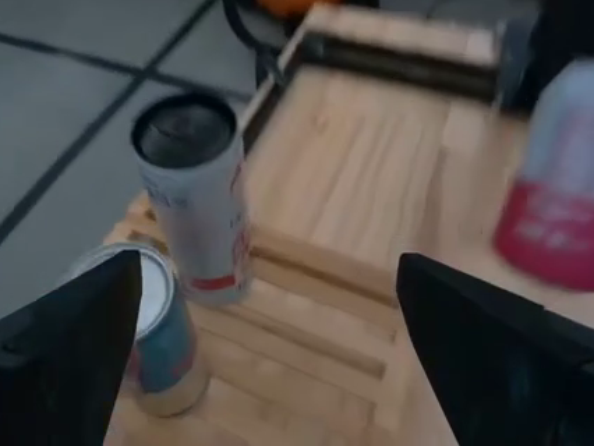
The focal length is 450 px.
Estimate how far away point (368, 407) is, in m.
0.28
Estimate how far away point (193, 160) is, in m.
0.21
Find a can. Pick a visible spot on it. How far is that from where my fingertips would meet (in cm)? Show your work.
Where the fingertips would meet: at (281, 277), depth ≈ 11.0 cm
Can: at (186, 134), depth ≈ 21.9 cm
Ahead = object depth - fingertip depth = 21.9 - 11.0 = 10.9 cm
Right of the fingertips ≈ -3.6 cm
Down from the fingertips ≈ -5.0 cm
Total distance = √(ahead² + right² + down²) = √(10.9² + (-3.6)² + (-5.0)²) = 12.5 cm
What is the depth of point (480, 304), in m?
0.08
